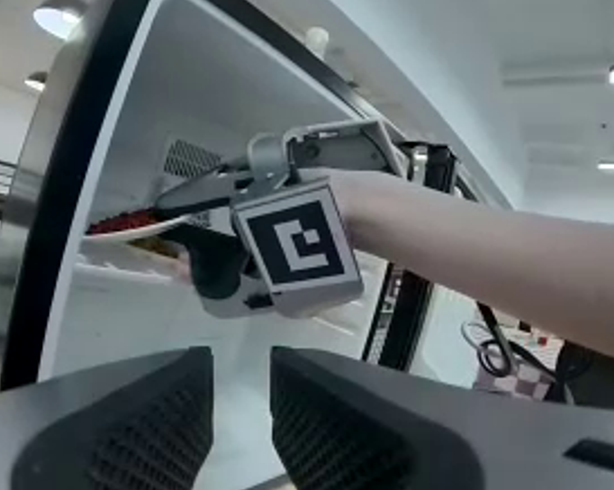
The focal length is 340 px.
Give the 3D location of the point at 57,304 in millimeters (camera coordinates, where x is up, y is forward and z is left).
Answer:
(-40, 163, 138)

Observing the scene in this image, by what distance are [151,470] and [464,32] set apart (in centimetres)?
372.0

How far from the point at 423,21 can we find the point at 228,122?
8.037 ft

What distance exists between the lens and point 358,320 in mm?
472

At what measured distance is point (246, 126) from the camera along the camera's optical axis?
16.98 inches

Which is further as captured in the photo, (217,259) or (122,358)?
(122,358)

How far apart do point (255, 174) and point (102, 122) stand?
100mm

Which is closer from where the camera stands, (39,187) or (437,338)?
(39,187)

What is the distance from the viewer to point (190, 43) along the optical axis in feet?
0.750

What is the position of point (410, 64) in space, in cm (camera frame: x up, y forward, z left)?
(115.9, 204.1, -72.3)

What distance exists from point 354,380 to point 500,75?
15.870ft

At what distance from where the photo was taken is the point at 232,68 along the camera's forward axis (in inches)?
10.47

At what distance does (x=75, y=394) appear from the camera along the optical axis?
6.4 centimetres

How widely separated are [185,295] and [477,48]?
386.6cm

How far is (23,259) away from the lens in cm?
14.4

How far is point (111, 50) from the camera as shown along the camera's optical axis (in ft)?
0.487

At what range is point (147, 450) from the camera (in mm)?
73

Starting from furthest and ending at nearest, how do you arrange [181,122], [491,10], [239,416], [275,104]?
[491,10]
[239,416]
[181,122]
[275,104]

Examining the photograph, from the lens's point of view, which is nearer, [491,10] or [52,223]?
[52,223]

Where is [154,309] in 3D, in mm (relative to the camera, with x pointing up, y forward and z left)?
(-94, 441, 206)

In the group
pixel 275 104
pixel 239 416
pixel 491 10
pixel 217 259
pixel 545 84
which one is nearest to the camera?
pixel 217 259

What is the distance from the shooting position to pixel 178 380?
0.085 m

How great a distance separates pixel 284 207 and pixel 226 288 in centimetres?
10.3
